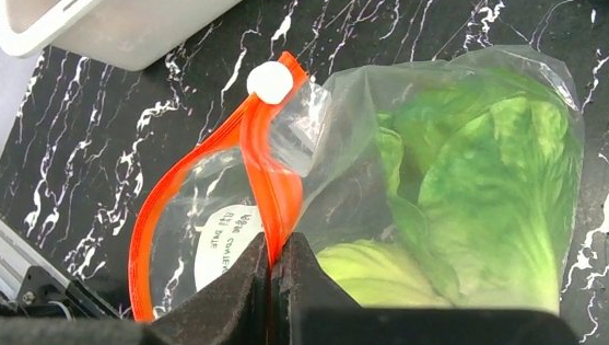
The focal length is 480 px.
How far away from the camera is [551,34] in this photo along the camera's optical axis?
1.168 ft

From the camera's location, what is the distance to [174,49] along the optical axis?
54.1 centimetres

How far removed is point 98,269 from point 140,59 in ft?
0.800

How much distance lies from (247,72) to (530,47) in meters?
0.260

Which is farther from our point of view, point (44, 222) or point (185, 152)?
point (44, 222)

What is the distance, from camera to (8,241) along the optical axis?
0.629 m

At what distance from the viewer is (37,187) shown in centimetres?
61.7

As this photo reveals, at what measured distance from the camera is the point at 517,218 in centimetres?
22.4

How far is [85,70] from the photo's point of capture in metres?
0.611

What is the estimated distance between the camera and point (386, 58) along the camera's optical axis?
1.361ft

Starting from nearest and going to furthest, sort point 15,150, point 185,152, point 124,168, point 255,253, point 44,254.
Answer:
point 255,253 < point 185,152 < point 124,168 < point 44,254 < point 15,150

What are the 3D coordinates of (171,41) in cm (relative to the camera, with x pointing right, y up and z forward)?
(-14.7, 14.4, 52.3)

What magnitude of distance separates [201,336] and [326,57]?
0.396 metres

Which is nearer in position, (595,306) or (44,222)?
(595,306)

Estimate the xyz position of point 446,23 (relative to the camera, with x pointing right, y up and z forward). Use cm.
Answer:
(11.8, 12.3, 39.6)

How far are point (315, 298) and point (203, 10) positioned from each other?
0.458 metres

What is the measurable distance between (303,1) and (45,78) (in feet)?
1.315

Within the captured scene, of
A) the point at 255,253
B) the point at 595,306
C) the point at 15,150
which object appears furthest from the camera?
the point at 15,150

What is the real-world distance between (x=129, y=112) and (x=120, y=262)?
0.570 ft

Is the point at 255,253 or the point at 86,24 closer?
the point at 255,253

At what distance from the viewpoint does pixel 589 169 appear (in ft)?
1.079

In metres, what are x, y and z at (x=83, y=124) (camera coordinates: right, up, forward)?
(-0.278, 0.060, 0.593)

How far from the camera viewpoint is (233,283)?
0.102m
